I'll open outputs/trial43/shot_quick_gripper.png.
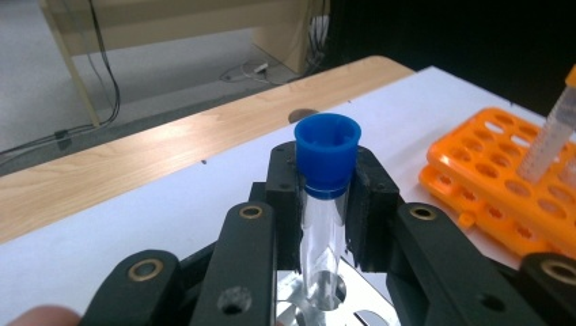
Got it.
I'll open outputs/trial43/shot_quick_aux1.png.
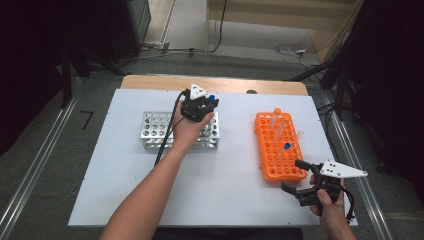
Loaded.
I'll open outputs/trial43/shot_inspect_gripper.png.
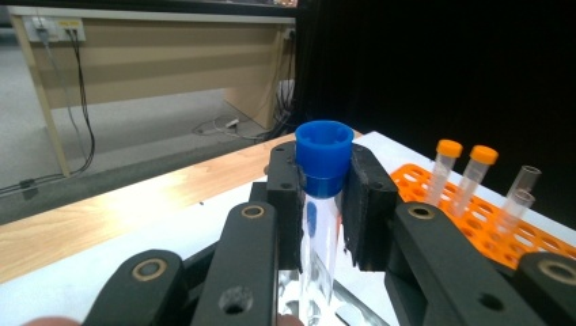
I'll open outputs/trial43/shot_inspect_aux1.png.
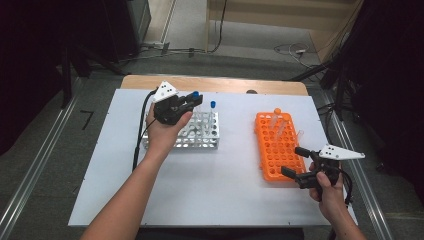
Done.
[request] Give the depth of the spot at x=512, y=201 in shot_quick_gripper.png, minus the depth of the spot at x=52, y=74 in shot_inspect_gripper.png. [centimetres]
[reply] -93.2 cm
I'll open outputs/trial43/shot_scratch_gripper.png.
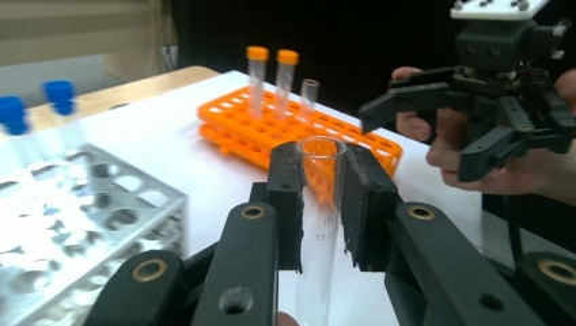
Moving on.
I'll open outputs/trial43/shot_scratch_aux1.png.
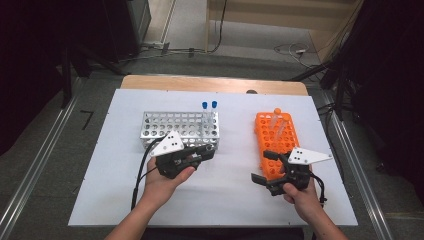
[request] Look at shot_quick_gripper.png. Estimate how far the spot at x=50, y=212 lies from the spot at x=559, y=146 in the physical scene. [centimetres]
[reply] 39.3 cm
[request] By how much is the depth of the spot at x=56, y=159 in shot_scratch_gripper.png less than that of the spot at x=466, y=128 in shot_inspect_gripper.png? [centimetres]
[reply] 82.4 cm
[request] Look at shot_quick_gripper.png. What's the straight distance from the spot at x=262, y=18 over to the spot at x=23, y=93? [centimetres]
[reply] 130.3 cm
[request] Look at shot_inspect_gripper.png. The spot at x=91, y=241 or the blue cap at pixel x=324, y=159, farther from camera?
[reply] The spot at x=91, y=241
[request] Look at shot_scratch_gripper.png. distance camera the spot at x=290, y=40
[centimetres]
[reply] 121.5 cm
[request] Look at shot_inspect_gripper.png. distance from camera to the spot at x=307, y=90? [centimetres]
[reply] 145.2 cm
